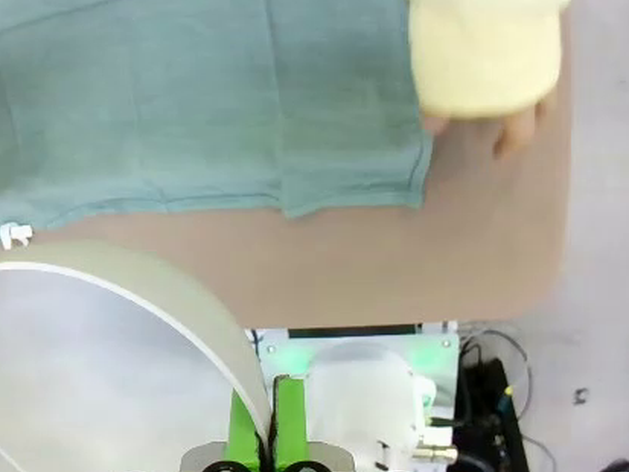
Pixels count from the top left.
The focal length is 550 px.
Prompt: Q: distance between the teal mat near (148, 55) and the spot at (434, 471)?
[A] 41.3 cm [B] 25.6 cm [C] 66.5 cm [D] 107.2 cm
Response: C

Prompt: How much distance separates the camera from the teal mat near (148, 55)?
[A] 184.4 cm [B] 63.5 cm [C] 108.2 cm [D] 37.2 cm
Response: D

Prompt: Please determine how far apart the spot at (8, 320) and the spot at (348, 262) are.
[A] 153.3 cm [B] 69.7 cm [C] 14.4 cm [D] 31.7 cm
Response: D

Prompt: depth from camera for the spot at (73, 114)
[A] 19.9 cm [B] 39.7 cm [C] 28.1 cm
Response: B

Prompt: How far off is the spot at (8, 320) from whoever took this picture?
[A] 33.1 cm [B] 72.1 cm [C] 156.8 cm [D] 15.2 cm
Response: D

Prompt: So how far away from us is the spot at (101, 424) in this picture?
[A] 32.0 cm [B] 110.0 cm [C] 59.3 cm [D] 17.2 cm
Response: D

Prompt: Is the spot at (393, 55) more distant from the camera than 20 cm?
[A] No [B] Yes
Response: B

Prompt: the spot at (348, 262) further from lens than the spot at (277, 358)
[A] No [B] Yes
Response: A

